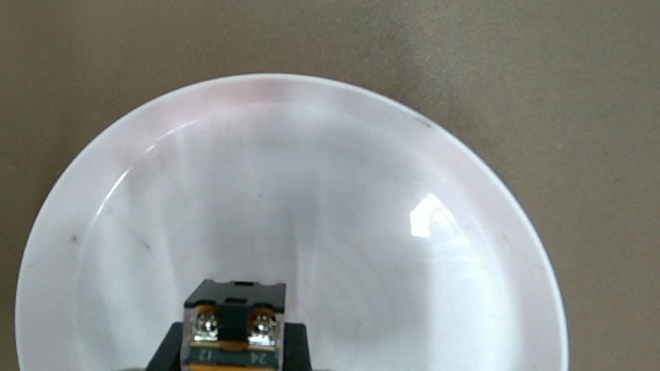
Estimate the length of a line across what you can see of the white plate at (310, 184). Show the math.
Actual span ≈ 17.5 cm
Edges: (39, 214), (559, 295)
Apparent span = √((559 - 39)² + (295 - 214)²) = 526 px
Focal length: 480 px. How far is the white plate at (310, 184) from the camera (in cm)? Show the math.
Distance from the camera = focal length · actual span / apparent span = 480 · 17.5 / 526 = 16.0 cm
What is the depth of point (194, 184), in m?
0.17
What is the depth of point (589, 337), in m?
0.16
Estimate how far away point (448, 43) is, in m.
0.15
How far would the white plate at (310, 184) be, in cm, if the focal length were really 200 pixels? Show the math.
Distance from the camera = focal length · actual span / apparent span = 200 · 17.5 / 526 = 6.7 cm
